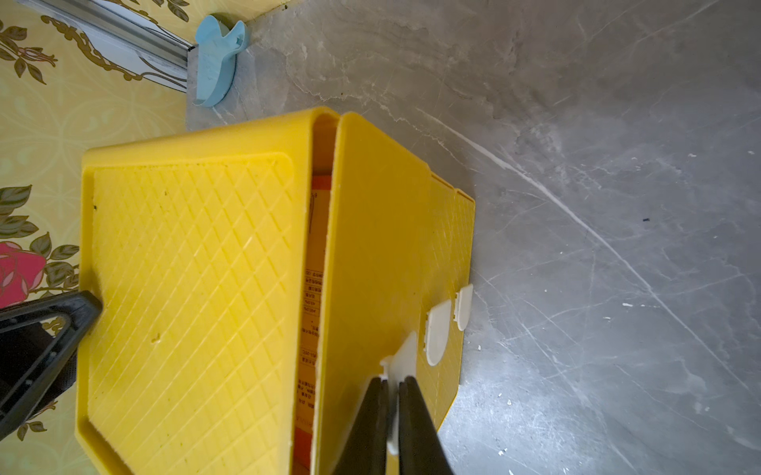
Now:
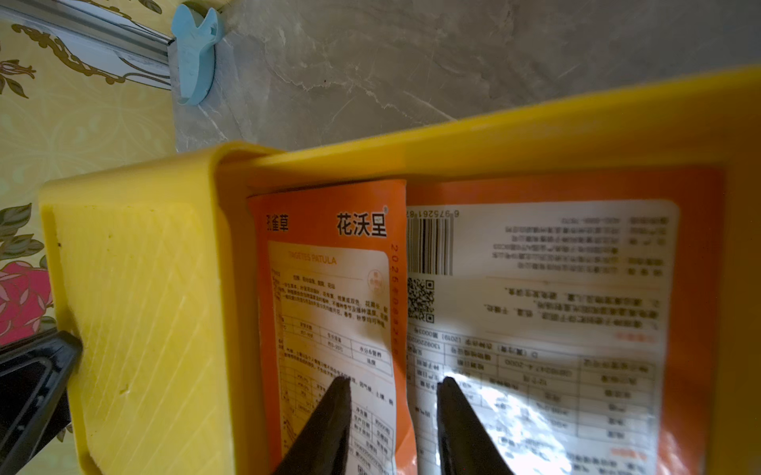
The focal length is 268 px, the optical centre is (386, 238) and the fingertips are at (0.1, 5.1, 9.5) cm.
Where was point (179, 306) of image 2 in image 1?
[242, 247]
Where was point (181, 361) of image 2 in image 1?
[235, 298]
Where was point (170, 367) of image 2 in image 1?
[219, 303]
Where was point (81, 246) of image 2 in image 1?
[124, 207]
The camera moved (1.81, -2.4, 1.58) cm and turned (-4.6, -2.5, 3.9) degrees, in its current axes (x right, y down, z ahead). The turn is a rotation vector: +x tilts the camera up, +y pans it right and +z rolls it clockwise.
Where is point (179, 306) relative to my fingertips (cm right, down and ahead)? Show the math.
In image 1: (242, 247)
Lens distortion: small
Without the rotation = (242, 247) rotated by (4.6, 2.5, -3.9) degrees = (257, 235)
Shift in x = 257 - 179 = 78 px
Pixels from centre = 257 - 386 = -129 px
Depth = (focal length × move right - pixels from centre × move ahead) / shift = (268 × 1.81 - (-129) × 1.58) / 78 = (485.08 - (-203.82)) / 78 = 688.9 / 78 = 8.8 cm
Right of the camera ≈ -6.9 cm
Down from the camera ≈ 2.1 cm
Offset = (right, down, depth) - fingertips = (-6.9, 2.1, 8.8) - (0.1, 5.1, 9.5) = (-7.0, -3.0, -0.7) cm
Between the fingers? no
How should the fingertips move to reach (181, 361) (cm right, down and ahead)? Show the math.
In image 1: (235, 298)
Lens distortion: small
Without the rotation = (235, 298) rotated by (4.6, 2.5, -3.9) degrees = (256, 284)
Shift in y = 284 - 361 = -77 px
Pixels from centre = 284 - 238 = 46 px
Depth = (focal length × move down - pixels from centre × move ahead) / shift = (268 × (-2.4) - 46 × 1.58) / (-77) = (-643.2 - 72.68) / (-77) = -715.88 / (-77) = 9.3 cm
Right of the camera ≈ -7.2 cm
Down from the camera ≈ 4.0 cm
Offset = (right, down, depth) - fingertips = (-7.2, 4.0, 9.3) - (0.1, 5.1, 9.5) = (-7.3, -1.1, -0.2) cm
Between the fingers? no
